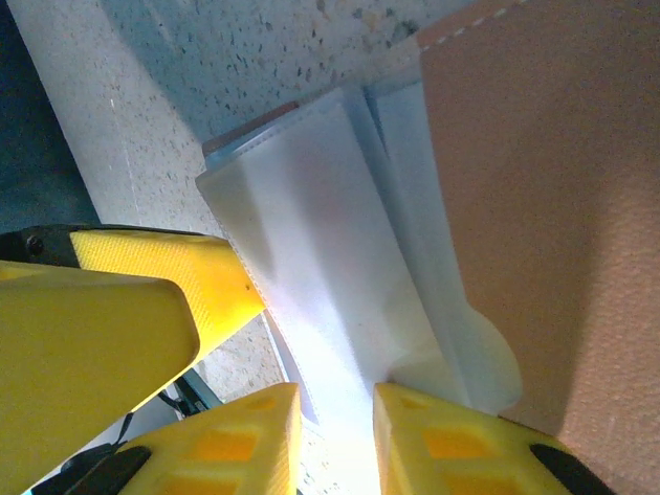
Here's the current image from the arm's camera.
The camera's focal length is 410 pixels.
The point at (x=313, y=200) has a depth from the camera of 8.4 centimeters.
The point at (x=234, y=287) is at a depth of 11.6 centimeters.
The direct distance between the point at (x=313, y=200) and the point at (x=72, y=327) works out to 4.7 centimeters.
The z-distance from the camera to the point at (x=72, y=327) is 6.1 centimeters.
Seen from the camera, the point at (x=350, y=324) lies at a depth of 9.3 centimeters.
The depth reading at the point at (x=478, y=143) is 6.5 centimeters.
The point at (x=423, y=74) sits 6.8 centimeters from the camera.
